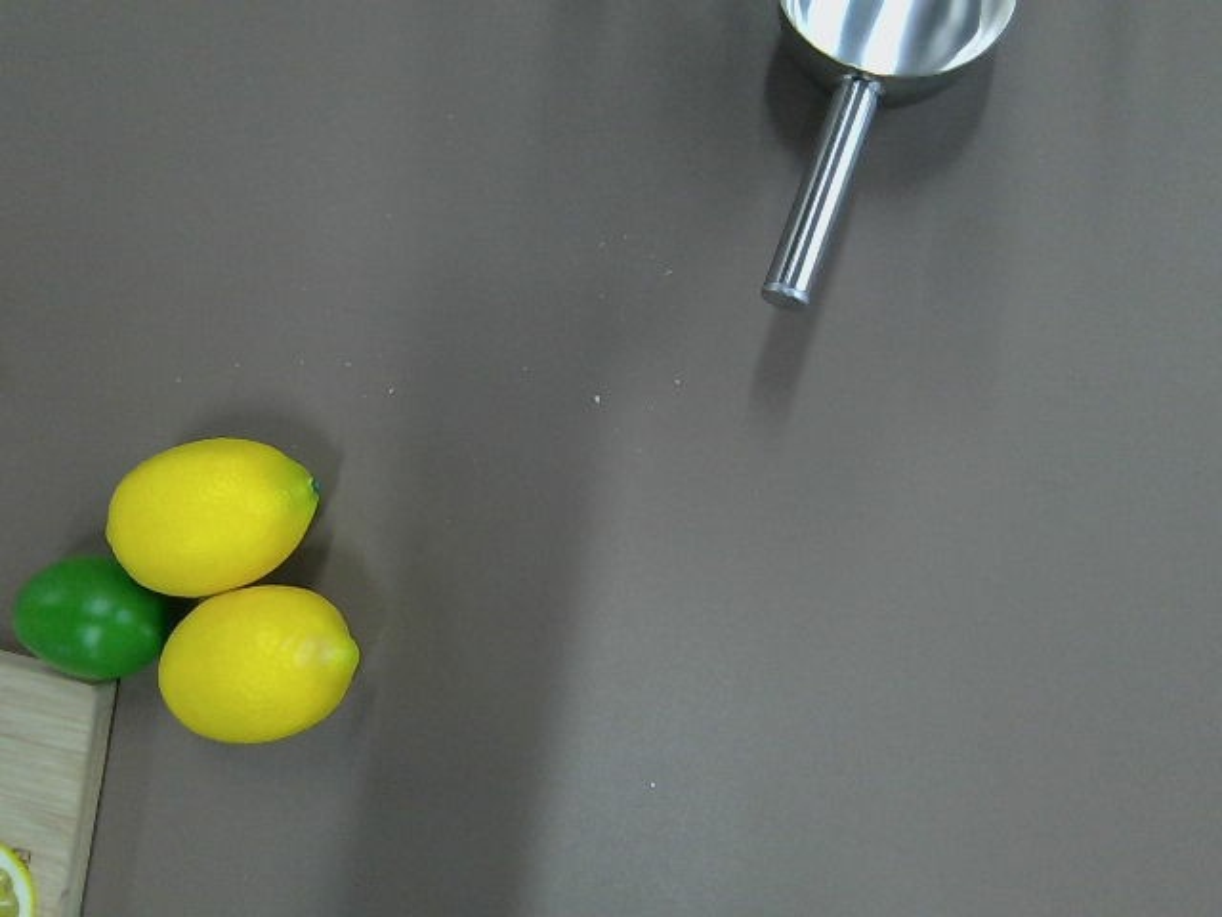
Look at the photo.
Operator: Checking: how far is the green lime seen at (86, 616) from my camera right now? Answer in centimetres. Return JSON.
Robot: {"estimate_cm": 38.1}
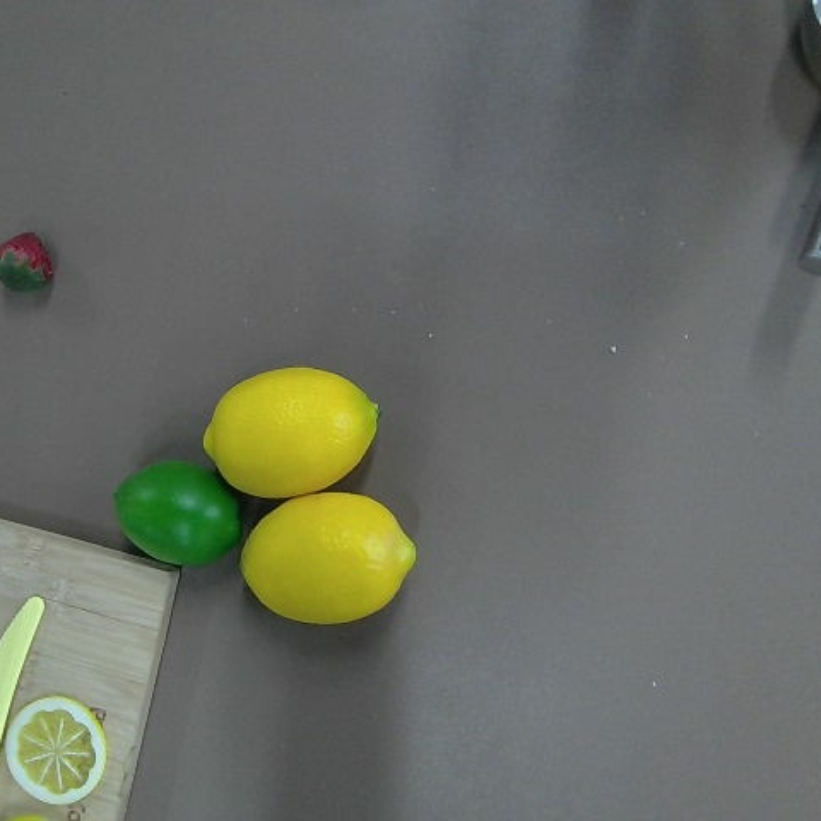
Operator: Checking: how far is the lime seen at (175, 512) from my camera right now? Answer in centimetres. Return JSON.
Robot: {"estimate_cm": 40.7}
